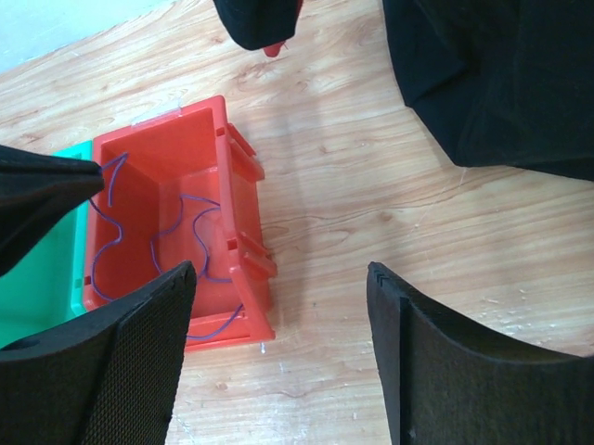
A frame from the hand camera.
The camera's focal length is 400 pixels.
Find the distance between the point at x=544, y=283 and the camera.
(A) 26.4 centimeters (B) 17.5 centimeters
(A)
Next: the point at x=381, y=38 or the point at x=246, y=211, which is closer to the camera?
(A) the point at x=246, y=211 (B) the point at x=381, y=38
(A)
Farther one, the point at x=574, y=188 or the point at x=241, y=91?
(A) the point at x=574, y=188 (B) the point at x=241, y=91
(B)
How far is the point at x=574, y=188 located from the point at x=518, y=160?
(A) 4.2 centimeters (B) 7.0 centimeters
(B)
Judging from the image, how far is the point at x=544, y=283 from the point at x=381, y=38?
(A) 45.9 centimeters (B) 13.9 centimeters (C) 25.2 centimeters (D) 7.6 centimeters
(C)
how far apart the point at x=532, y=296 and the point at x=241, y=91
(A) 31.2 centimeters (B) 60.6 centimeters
(A)
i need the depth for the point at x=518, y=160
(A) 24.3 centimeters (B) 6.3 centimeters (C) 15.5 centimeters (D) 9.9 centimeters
(A)
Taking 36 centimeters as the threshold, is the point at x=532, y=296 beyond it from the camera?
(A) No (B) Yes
(A)
